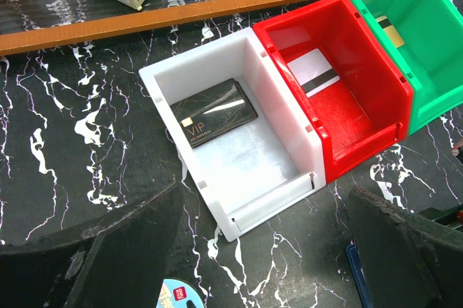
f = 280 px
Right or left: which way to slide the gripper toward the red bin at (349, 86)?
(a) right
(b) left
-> (a)
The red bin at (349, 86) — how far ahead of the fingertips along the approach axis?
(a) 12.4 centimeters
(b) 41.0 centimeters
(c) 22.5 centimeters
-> (c)
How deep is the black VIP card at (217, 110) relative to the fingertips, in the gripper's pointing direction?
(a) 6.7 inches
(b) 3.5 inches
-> (a)
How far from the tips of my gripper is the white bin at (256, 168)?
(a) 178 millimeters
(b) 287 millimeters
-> (a)
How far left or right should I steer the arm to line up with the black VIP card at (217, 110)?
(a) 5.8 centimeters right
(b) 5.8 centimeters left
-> (b)
